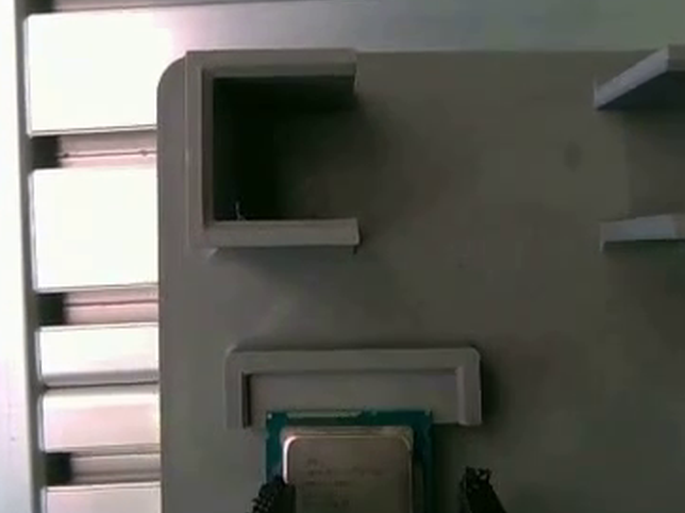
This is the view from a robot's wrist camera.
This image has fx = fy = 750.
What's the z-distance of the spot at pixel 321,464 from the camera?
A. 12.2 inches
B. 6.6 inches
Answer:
B
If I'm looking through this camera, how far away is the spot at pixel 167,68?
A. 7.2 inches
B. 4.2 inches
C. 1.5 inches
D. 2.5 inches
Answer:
A
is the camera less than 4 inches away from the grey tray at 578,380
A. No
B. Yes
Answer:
A
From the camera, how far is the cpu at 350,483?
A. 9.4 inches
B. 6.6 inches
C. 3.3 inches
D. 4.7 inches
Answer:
B
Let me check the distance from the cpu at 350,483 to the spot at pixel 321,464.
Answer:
0.3 inches
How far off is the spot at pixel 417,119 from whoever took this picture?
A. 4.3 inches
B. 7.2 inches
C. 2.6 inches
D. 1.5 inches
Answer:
B
